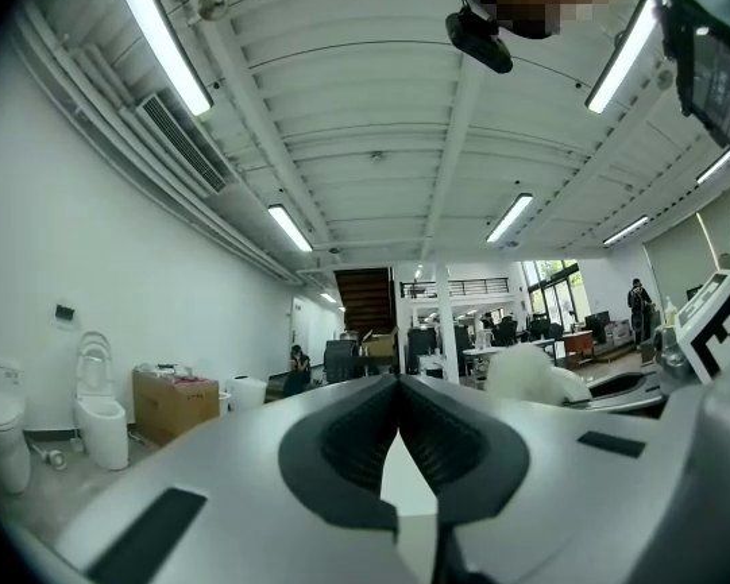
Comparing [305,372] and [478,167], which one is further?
[305,372]

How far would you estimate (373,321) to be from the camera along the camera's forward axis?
5.170 metres

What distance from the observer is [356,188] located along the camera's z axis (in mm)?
2382

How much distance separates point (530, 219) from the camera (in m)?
2.694

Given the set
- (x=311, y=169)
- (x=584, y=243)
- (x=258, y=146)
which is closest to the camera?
(x=258, y=146)

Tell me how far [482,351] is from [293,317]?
447.6 cm

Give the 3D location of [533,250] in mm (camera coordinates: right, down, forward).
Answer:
(3925, -929, 3743)

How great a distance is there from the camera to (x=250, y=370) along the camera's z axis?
3.512 meters

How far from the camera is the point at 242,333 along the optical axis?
3.437 m

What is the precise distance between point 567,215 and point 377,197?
3413 millimetres

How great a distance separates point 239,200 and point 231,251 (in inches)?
41.12

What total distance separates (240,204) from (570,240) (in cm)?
658.8

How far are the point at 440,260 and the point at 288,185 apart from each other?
3.219 meters

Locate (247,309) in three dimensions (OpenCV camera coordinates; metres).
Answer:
(-2.189, 0.349, 3.640)

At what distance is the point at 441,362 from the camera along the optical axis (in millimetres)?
3124

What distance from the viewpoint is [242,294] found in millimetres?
3516

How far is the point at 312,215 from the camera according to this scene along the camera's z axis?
267.7cm

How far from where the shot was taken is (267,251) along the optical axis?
12.868 feet

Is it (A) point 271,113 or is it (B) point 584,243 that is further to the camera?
(B) point 584,243

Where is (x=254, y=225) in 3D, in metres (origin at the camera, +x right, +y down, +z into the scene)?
(-1.886, -1.072, 3.183)

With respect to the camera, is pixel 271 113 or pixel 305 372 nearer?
pixel 271 113

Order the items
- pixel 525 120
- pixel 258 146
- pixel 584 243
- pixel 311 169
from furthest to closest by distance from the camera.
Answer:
pixel 584 243 > pixel 311 169 > pixel 258 146 > pixel 525 120

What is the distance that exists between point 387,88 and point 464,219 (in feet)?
7.657
